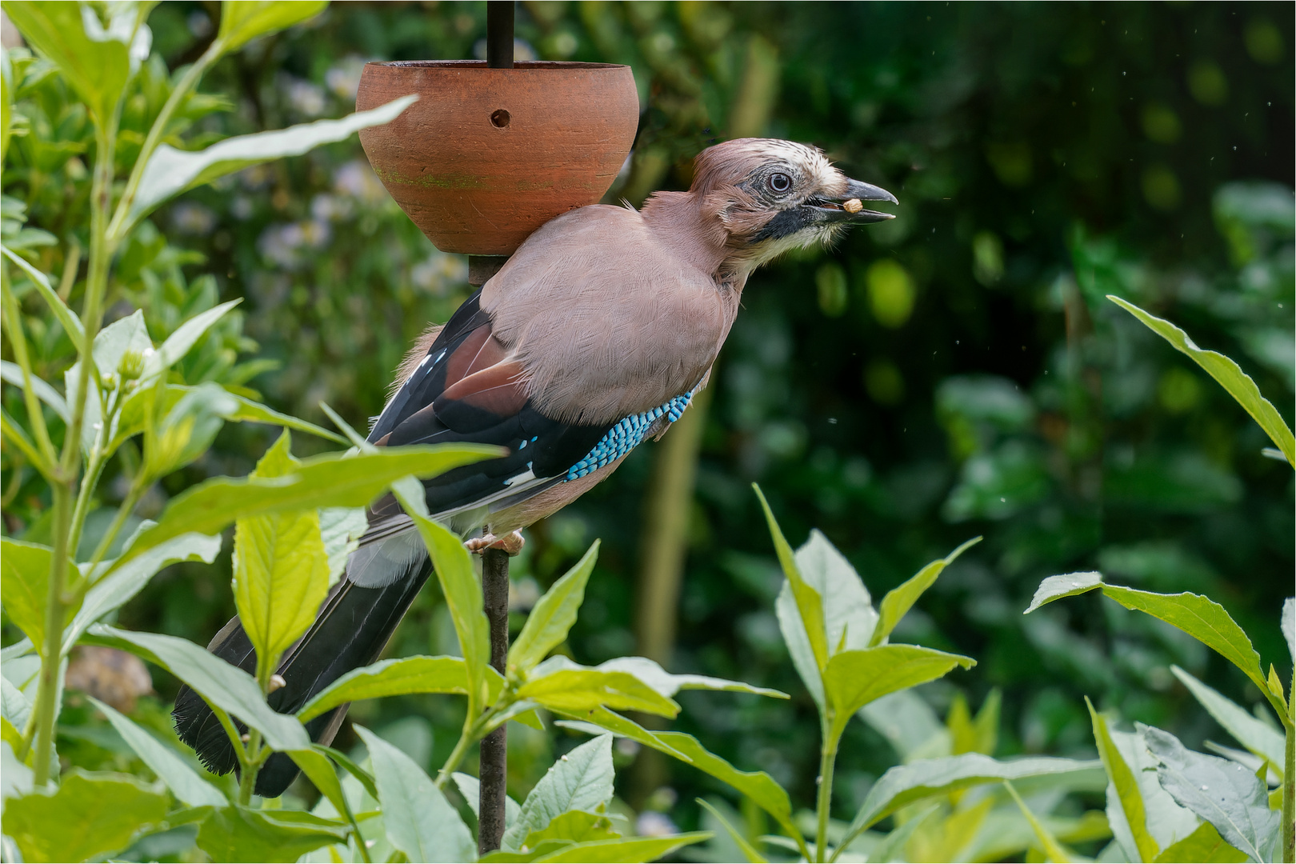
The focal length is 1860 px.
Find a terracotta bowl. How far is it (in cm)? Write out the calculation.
Position in the image: (498, 146)
Edge pixels: (368, 156), (635, 127)
Apparent size = sqrt((635 - 368)^2 + (156 - 127)^2) = 269 px
Physical size ≈ 11.0 cm
Distance from the camera = focal length * physical size / apparent size = 1860 * 11.0 / 269 = 76.1 cm
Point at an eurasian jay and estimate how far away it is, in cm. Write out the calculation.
Position in the image: (554, 387)
Edge pixels: (190, 745), (798, 144)
Apparent size = sqrt((798 - 190)^2 + (745 - 144)^2) = 855 px
Physical size ≈ 36.8 cm
Distance from the camera = focal length * physical size / apparent size = 1860 * 36.8 / 855 = 80.1 cm
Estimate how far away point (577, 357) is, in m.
0.796
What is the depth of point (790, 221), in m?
0.848
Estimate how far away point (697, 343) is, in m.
0.812
